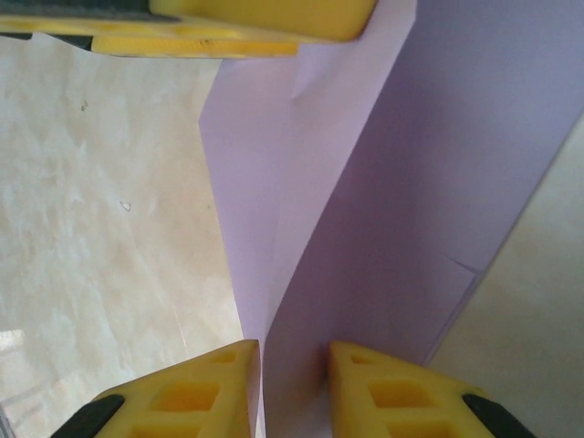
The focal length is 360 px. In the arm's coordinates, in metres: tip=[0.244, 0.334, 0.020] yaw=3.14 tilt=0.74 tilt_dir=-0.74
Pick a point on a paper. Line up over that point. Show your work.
Paper: pixel (376, 269)
Going straight down, the gripper lands at: (294, 358)
Error right in the picture ~ 0.021 m
Error up in the picture ~ 0.024 m
Picture right, in the arm's axes = (cos(yaw), sin(yaw)) = (cos(3.14), sin(3.14)) = (-1.000, 0.002)
Picture up, in the arm's axes = (-sin(yaw), cos(yaw)) = (-0.002, -1.000)
Move = error right * picture right + error up * picture up = 0.021 * (-1.000, 0.002) + 0.024 * (-0.002, -1.000) = (-0.021, -0.024) m
New position = tip + move = (0.244, 0.334) + (-0.021, -0.024) = (0.223, 0.310) m
Distance to move = sqrt((-0.021)**2 + (-0.024)**2) = 0.032 m
Lined up before the move (within 0.02 m)? 0.032 >= 0.02, so no
